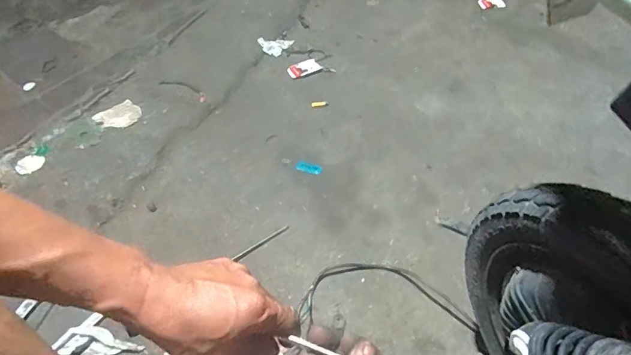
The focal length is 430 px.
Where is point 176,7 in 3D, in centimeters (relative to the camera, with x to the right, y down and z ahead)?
(-38.0, -46.3, 116.1)

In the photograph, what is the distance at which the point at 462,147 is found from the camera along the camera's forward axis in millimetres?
876

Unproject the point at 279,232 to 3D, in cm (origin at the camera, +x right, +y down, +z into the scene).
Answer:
(-6.5, 9.9, 76.8)

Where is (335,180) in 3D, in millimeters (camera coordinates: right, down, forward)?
(40, 5, 849)

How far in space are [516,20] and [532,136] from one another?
43.9 cm

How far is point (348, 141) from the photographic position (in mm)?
899

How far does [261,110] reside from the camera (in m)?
0.97

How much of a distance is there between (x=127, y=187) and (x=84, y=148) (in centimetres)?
13.8

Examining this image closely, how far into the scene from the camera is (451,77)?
40.93 inches

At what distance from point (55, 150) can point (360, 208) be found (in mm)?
630

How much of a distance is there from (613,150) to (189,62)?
91.1cm

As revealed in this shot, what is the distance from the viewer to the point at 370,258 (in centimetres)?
73.6

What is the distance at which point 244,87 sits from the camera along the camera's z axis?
100.9cm

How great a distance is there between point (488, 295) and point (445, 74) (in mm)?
677

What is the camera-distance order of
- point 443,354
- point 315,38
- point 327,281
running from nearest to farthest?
point 443,354 < point 327,281 < point 315,38

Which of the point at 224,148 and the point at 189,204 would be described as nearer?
the point at 189,204

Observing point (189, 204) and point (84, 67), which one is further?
point (84, 67)

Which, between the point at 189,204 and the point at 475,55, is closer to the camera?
the point at 189,204

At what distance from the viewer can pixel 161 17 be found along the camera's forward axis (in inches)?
45.56

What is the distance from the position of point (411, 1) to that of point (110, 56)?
86.3 centimetres

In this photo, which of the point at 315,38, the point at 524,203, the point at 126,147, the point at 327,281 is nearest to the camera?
the point at 524,203

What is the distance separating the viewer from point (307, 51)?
111.4 centimetres

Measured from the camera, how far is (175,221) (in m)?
0.78
